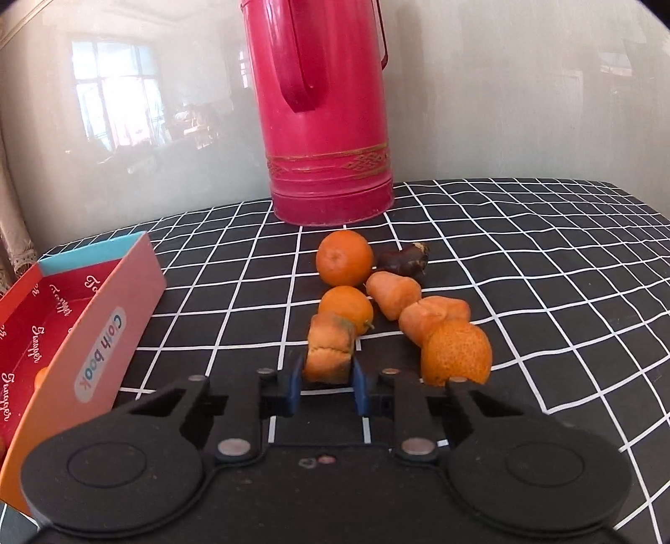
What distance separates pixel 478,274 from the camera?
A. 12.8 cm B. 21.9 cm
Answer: B. 21.9 cm
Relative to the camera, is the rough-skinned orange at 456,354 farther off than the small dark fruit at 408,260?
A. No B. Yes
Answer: A. No
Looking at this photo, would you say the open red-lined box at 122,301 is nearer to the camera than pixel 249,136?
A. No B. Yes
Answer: B. Yes
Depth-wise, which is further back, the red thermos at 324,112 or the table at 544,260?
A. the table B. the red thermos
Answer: B. the red thermos
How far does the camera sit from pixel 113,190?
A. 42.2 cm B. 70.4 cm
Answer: A. 42.2 cm
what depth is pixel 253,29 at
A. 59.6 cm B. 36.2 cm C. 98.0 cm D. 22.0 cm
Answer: D. 22.0 cm
